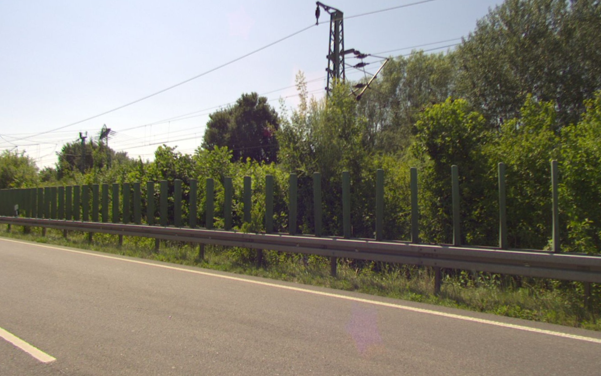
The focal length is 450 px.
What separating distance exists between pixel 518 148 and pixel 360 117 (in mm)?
4034

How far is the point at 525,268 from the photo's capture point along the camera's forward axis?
6.02 meters

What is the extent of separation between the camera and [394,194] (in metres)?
10.5

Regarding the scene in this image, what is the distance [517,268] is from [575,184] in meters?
3.97

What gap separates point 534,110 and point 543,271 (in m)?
4.83

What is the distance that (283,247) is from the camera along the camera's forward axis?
28.6ft

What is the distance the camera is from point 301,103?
41.6ft

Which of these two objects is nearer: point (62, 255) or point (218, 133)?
point (62, 255)

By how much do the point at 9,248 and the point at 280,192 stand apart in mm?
8339

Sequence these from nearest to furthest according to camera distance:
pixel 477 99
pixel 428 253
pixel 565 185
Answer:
1. pixel 428 253
2. pixel 565 185
3. pixel 477 99

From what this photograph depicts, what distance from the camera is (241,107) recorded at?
185 feet

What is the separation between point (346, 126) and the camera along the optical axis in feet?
39.5

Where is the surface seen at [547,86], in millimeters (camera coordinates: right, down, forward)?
(19967, -7962, 37123)

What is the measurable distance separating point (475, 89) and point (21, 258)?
34879mm

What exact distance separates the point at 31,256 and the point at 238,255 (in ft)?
17.5

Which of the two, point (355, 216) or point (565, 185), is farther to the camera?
point (355, 216)

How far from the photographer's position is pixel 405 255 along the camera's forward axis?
23.3ft

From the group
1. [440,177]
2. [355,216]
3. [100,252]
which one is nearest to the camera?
[440,177]

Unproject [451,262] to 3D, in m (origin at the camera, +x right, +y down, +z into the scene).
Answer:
(2.19, 1.05, 6.58)

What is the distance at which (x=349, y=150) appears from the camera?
1209 cm

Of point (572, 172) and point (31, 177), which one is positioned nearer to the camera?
point (572, 172)

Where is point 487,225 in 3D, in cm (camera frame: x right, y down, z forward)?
(371, 73, 905)

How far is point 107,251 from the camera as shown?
12.4 metres
